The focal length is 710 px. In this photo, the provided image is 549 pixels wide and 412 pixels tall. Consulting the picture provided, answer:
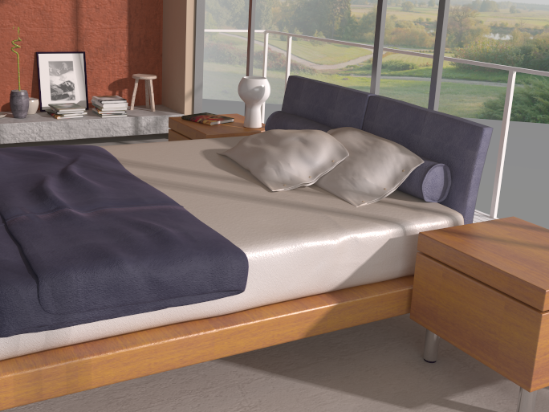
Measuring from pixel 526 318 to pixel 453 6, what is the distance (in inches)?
834

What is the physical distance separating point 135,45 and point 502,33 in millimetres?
17765

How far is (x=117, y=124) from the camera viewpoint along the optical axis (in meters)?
6.52

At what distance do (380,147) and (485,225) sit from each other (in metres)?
0.66

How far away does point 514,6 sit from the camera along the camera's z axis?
2184 centimetres

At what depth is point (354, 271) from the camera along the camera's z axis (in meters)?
2.95

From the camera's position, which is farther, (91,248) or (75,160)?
(75,160)

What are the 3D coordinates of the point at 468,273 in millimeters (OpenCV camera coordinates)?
(733, 254, 2736)

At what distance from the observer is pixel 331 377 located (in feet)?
9.56

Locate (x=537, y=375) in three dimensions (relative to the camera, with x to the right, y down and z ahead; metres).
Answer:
(0.92, 0.59, 2.55)

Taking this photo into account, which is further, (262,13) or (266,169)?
(262,13)

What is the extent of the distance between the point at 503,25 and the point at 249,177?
20552mm

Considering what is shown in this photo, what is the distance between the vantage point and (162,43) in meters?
7.12

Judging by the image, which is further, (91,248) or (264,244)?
(264,244)

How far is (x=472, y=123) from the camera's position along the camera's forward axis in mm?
3321

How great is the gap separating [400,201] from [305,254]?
74cm

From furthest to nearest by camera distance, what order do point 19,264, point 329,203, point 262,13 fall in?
point 262,13 > point 329,203 > point 19,264

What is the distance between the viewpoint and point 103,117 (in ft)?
21.2

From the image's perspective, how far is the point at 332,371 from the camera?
2.96 metres

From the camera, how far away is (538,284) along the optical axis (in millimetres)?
2484

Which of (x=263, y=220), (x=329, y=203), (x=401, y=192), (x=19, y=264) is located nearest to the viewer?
(x=19, y=264)

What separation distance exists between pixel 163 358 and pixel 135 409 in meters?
0.26

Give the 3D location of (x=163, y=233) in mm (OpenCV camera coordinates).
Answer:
(-411, 100, 2630)
